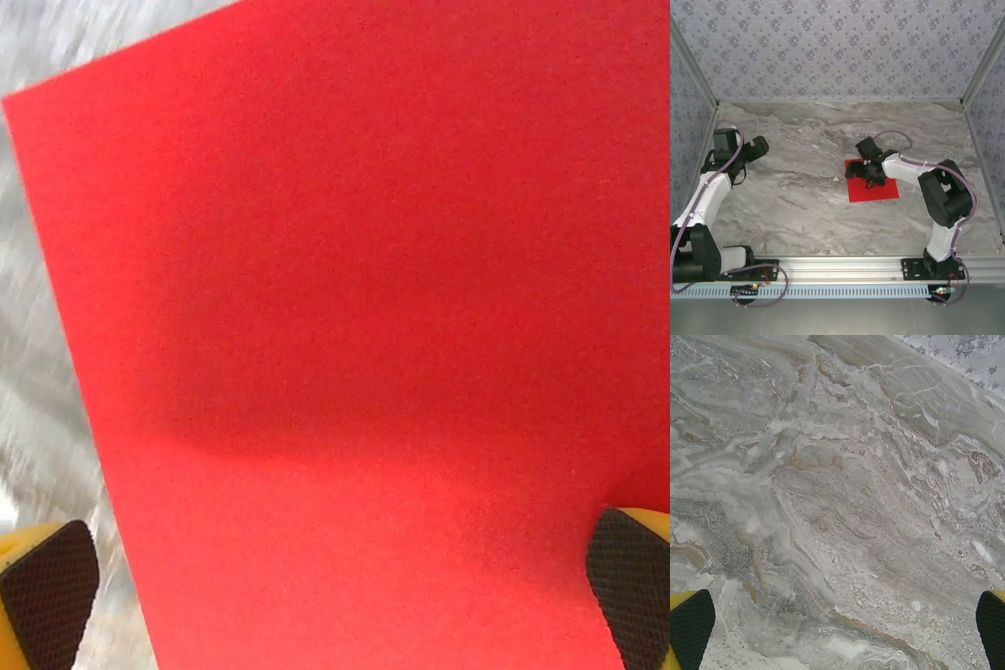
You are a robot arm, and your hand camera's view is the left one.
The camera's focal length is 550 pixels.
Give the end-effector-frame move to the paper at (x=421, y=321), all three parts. Right by 13 mm / up by 34 mm / forward by 17 mm
